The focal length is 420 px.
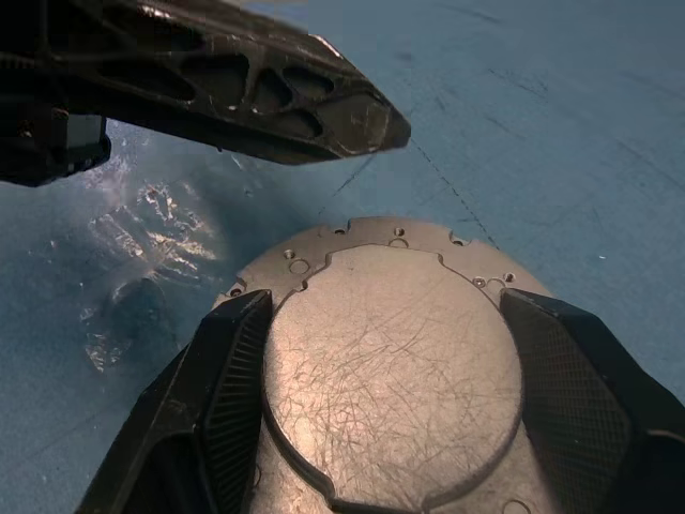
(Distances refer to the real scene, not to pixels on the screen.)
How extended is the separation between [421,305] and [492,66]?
177 mm

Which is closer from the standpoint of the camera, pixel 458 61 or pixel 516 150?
pixel 516 150

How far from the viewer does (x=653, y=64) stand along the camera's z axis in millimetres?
225

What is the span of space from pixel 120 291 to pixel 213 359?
0.303ft

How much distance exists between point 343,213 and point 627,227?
11.2cm

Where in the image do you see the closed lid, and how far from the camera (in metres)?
(392, 352), 0.088 metres

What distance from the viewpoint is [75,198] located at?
16.7 cm

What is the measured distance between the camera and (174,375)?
2.71 inches

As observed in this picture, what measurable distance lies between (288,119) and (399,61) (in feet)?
0.524

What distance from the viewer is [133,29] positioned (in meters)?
0.069

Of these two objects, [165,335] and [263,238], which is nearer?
[165,335]

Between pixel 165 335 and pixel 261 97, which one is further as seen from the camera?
pixel 165 335

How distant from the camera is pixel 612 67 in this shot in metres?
0.223

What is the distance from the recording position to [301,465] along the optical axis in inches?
3.03

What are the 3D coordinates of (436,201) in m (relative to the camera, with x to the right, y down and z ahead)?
(0.039, -0.022, 0.170)

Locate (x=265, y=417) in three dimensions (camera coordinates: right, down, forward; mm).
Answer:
(-14, 32, 83)

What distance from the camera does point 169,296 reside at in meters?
0.145

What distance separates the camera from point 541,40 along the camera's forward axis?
0.234 metres
